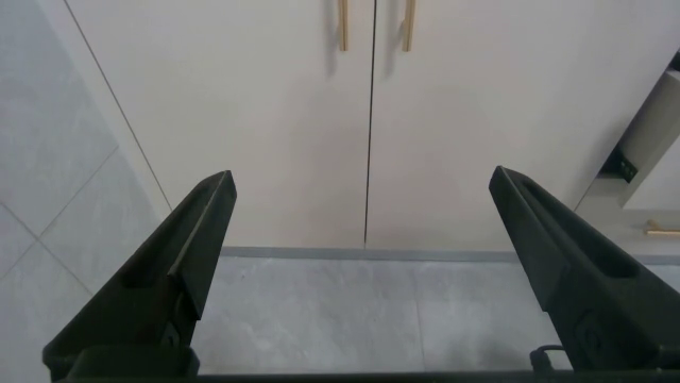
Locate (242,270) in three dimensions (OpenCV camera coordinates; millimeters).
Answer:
(-225, 172, 804)

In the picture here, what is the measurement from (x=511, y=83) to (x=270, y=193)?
1.356ft

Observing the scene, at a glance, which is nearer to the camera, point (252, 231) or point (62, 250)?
point (62, 250)

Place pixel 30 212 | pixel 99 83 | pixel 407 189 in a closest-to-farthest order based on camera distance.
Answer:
1. pixel 30 212
2. pixel 99 83
3. pixel 407 189

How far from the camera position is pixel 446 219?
66.2 centimetres

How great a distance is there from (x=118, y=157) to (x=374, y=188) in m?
0.424

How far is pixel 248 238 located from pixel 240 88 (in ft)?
1.091

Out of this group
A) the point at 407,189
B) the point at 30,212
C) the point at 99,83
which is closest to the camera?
the point at 30,212

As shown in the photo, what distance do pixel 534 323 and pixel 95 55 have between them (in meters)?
0.874

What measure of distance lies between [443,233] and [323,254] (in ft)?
0.923

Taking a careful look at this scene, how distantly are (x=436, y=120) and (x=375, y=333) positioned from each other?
1.418 ft

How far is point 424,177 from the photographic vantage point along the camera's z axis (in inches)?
23.13

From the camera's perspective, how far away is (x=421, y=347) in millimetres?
676

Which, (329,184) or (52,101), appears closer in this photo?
(52,101)

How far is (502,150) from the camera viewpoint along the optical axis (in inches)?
21.36

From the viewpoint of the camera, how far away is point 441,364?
0.660 metres

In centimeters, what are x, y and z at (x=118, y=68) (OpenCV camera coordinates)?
(-30.2, -17.3, 47.1)

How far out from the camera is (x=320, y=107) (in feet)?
1.650

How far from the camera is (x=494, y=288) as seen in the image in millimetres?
758

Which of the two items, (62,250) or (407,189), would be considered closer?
(62,250)

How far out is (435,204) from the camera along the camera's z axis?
0.635 m

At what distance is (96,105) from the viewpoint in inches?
20.18

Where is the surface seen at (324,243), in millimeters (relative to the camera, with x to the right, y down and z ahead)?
(-33, 97, 723)
